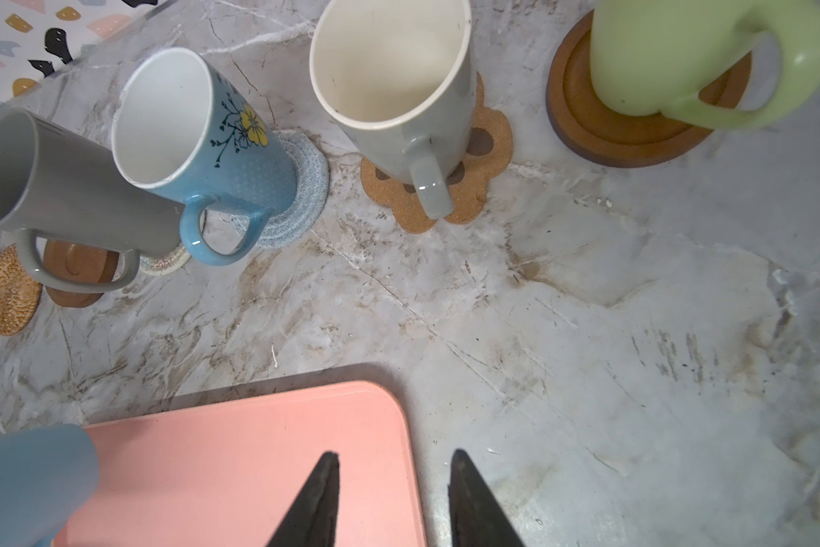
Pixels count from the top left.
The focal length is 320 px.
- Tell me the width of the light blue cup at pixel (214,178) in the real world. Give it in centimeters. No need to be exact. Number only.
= 8
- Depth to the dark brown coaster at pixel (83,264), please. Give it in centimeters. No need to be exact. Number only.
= 36
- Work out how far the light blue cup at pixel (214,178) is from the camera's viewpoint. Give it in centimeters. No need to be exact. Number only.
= 20
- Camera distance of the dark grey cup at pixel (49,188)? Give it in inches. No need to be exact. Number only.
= 9
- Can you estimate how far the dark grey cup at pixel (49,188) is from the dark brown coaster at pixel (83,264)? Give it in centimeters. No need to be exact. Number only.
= 19
